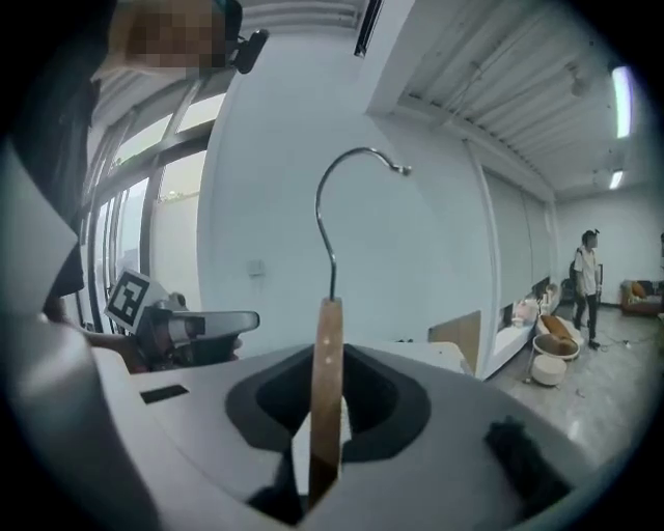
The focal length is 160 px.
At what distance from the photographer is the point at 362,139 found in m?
0.924

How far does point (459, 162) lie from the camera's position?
1.071 m

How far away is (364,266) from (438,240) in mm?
603

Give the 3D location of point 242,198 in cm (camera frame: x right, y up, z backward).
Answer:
(-54.9, 40.1, -82.2)

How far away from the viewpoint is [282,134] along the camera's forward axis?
85.7 cm

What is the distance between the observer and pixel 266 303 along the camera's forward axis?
834 millimetres

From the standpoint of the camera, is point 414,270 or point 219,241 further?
point 414,270

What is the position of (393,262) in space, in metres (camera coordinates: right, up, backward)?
(0.373, 0.014, -0.936)

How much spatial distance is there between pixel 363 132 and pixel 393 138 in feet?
0.798

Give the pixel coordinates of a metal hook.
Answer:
(353, 151)

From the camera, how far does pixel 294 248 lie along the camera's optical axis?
0.864m

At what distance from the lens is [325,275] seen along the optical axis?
2.897 feet

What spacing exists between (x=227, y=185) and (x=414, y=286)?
136.5 cm

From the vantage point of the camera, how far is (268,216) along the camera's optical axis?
846 mm

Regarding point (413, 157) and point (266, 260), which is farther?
point (413, 157)

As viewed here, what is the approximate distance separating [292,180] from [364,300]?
0.843m

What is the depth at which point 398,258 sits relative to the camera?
94.2 cm
